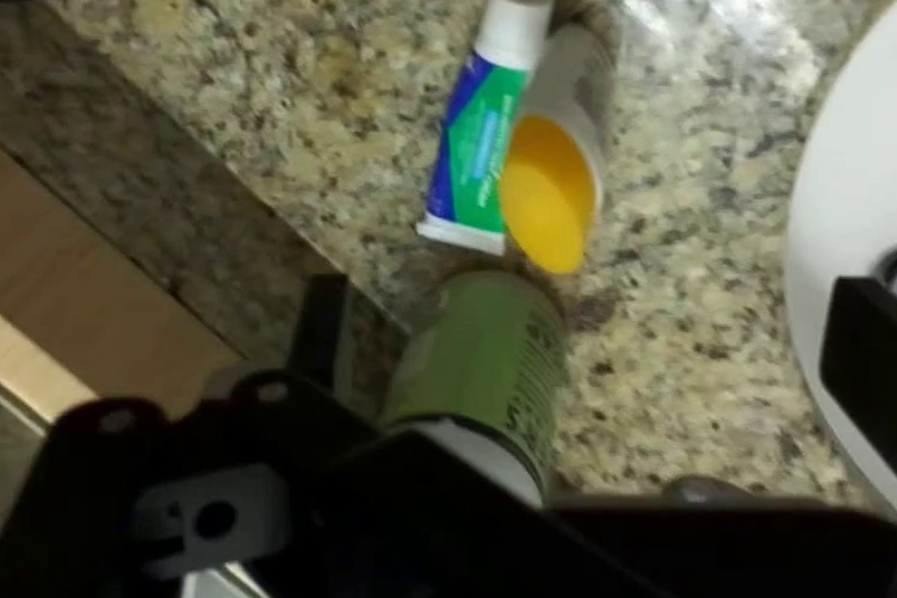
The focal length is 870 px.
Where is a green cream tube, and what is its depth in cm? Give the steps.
Position in the image: (475, 386)
Edge pixels: (413, 338), (554, 404)
Size in pixels = sqrt((554 - 413)^2 + (404 - 338)^2) = 156 px
True size: about 6.1 cm
Distance from the camera = focal length * true size / size in pixels = 870 * 6.1 / 156 = 34.0 cm
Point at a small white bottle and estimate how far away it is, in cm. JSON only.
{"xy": [555, 159], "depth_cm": 24.1}
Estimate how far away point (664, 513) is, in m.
0.10
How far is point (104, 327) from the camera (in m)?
0.31
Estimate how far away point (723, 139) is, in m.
0.34
